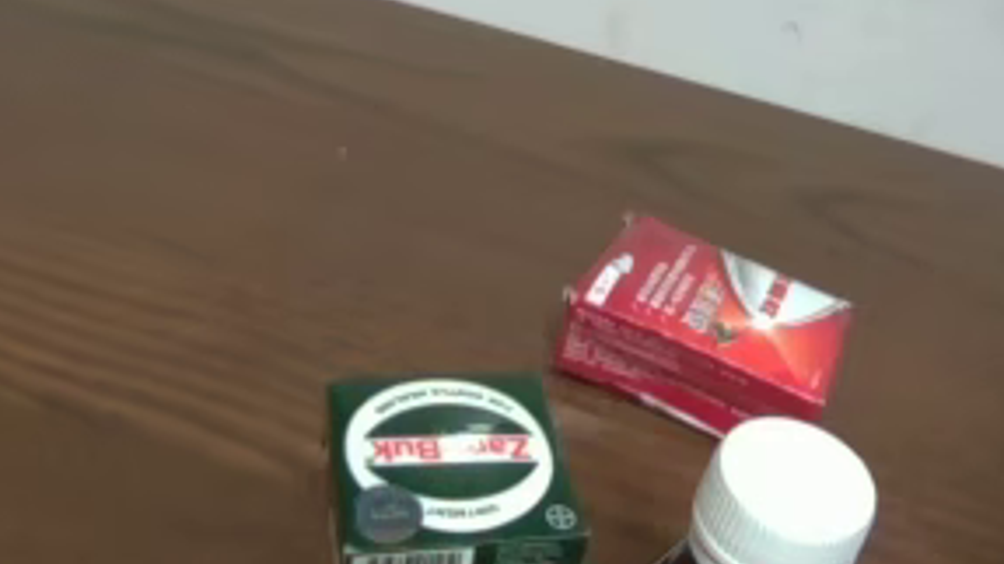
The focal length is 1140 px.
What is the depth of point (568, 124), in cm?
53.5
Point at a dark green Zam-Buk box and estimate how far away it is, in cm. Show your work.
Location: (453, 495)
Endpoints: (339, 493), (569, 480)
Size in the image = sqrt((569 - 339)^2 + (493 - 480)^2) = 230 px
Physical size ≈ 6.0 cm
Depth = focal length * physical size / size in the image = 1140 * 6.0 / 230 = 29.7 cm
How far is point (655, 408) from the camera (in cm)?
37.4
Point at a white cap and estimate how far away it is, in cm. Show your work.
Location: (788, 495)
Endpoints: (703, 476), (854, 551)
Size in the image = sqrt((854 - 703)^2 + (551 - 476)^2) = 169 px
Physical size ≈ 2.8 cm
Depth = focal length * physical size / size in the image = 1140 * 2.8 / 169 = 18.9 cm
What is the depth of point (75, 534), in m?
0.29
